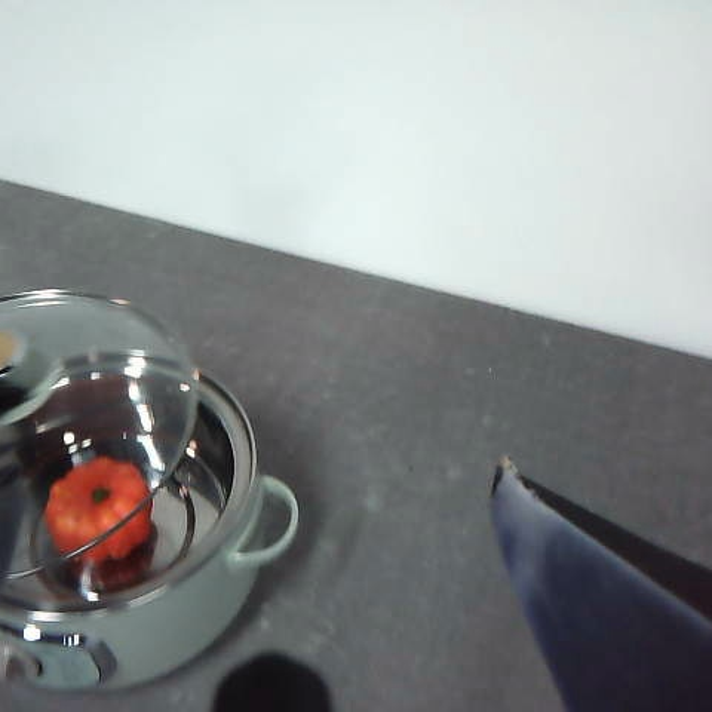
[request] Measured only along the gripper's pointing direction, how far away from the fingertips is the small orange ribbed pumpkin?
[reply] 30.5 cm
